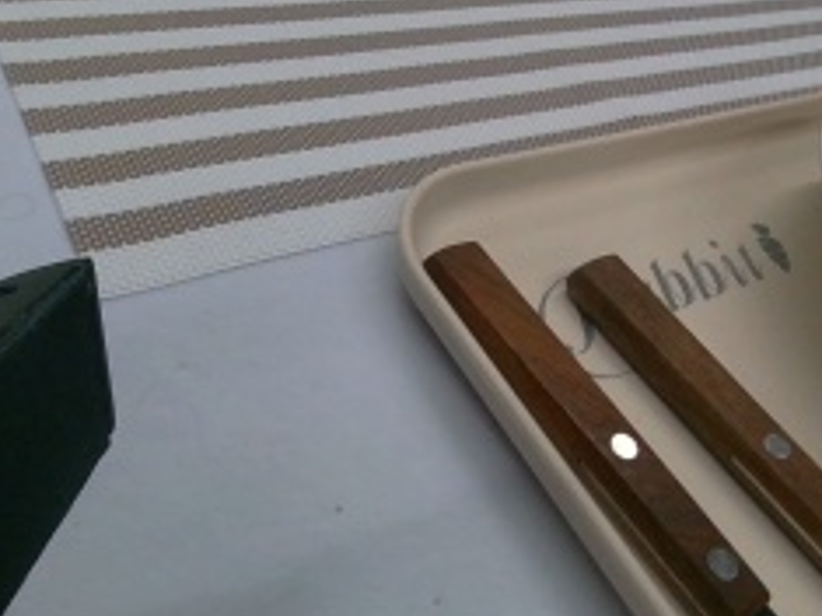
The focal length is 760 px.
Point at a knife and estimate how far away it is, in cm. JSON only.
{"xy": [673, 537], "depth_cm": 14.2}
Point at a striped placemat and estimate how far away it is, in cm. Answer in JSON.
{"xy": [302, 26], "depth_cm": 26.7}
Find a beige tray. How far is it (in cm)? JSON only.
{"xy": [683, 194], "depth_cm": 24.1}
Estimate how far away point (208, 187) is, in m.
0.200
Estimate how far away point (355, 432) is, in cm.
15.9
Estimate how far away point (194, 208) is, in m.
0.193
